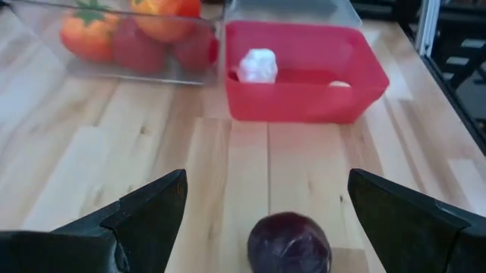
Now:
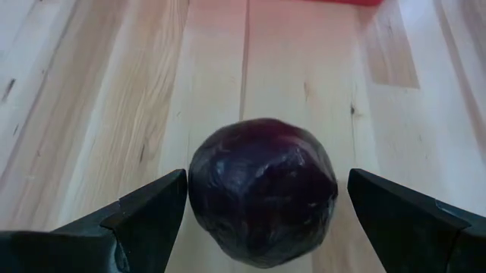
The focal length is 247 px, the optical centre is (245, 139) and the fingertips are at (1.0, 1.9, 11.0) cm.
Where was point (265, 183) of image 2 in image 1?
[292, 251]
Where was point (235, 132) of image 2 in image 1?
[272, 221]
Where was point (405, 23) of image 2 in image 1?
[372, 135]
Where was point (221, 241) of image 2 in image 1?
out of view
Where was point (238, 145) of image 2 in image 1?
[275, 229]
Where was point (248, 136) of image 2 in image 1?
[280, 226]
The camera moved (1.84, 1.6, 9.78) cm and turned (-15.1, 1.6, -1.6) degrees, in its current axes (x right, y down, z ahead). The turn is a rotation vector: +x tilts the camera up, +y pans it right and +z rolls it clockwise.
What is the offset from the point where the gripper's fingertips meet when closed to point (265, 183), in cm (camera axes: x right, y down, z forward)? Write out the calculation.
Same point in image 1: (292, 251)
Lens distortion: small
With the camera's turn undone = (292, 251) rotated by (15.1, -1.6, 1.6) degrees = (279, 180)
Parallax in x = 279 − 265 = 14 px
Pixels from centre = 279 − 245 = 34 px
Depth = (focal length × move right − pixels from centre × move ahead) ÷ parallax = (247 × 1.84 − 34 × 9.78) ÷ 14 = (454.48 − 332.52) ÷ 14 = 121.96 ÷ 14 = 8.7 cm
Right of the camera = (x − centre x) × depth ÷ focal length = (265 − 245) × 8.7 ÷ 247 = 0.7 cm
Down from the camera = (y − centre y) × depth ÷ focal length = (183 − 139) × 8.7 ÷ 247 = 1.5 cm
From the fingertips = (right, down, depth) − fingertips = (0.7, 1.5, 8.7) − (1.0, 1.9, 11.0) = (-0.3, -0.4, -2.3) cm
Is that point where the fingertips would close? maybe
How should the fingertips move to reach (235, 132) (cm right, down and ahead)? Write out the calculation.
Same point in image 1: (272, 221)
Lens distortion: small
With the camera's turn undone = (272, 221) rotated by (15.1, -1.6, 1.6) degrees = (263, 154)
Parallax in x = 263 − 235 = 28 px
Pixels from centre = 263 − 245 = 18 px
Depth = (focal length × move right − pixels from centre × move ahead) ÷ parallax = (247 × 1.84 − 18 × 9.78) ÷ 28 = (454.48 − 176.04) ÷ 28 = 278.44 ÷ 28 = 9.9 cm
Right of the camera = (x − centre x) × depth ÷ focal length = (235 − 245) × 9.9 ÷ 247 = -0.4 cm
Down from the camera = (y − centre y) × depth ÷ focal length = (132 − 139) × 9.9 ÷ 247 = -0.3 cm
From the fingertips = (right, down, depth) − fingertips = (-0.4, -0.3, 9.9) − (1.0, 1.9, 11.0) = (-1.4, -2.2, -1.1) cm
Is that point where the fingertips would close? no
